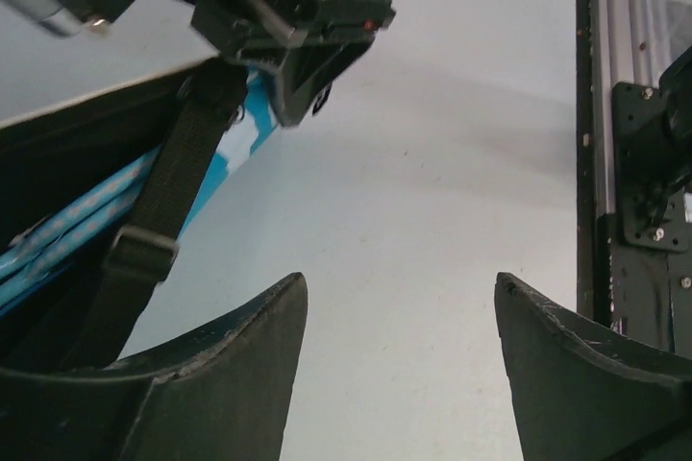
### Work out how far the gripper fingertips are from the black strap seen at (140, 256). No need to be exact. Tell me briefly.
Roughly 10 cm.

